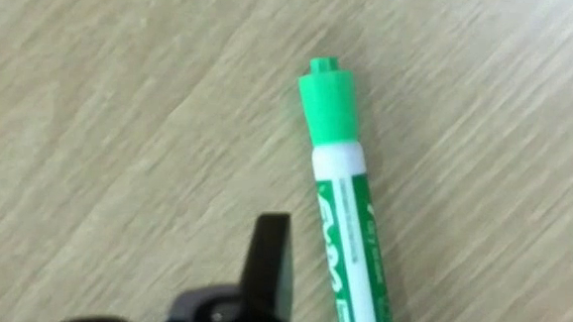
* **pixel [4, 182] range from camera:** 245 mm
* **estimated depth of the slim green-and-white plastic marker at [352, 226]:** 221 mm
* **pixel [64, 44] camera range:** 240 mm
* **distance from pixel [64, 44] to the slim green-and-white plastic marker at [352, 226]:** 109 mm
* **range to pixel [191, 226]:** 240 mm
